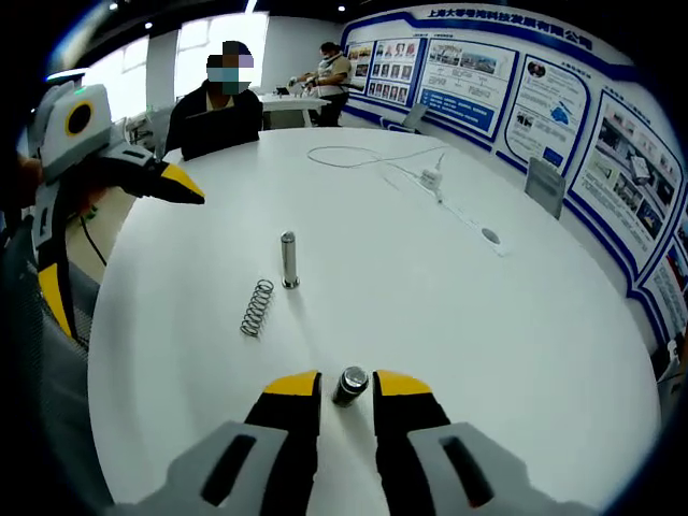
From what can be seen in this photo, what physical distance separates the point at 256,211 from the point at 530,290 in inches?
16.49

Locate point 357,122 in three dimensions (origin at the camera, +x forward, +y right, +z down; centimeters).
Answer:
(348.0, 16.9, -258.5)

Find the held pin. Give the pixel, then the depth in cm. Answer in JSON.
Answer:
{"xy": [352, 385], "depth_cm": 10.3}

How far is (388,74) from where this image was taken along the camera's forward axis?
7.836 feet

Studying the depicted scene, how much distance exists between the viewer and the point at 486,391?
153 millimetres

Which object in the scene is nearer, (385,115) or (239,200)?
(239,200)

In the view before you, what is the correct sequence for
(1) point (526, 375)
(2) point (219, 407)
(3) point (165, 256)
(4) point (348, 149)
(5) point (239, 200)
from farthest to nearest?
(4) point (348, 149)
(5) point (239, 200)
(3) point (165, 256)
(1) point (526, 375)
(2) point (219, 407)

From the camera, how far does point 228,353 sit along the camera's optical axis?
15.4 centimetres

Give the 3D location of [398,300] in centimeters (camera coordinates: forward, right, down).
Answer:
(21.8, 4.9, 3.4)

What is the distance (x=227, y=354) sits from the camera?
0.153 meters

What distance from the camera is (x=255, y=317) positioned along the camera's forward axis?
0.182 meters

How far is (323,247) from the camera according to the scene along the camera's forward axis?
0.839ft

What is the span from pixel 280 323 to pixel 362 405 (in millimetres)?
96

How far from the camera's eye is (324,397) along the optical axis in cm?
14.4

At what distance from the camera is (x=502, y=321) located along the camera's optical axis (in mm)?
212

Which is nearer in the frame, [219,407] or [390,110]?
[219,407]

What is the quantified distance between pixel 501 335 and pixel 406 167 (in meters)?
0.446

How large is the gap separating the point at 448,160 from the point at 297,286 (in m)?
0.711
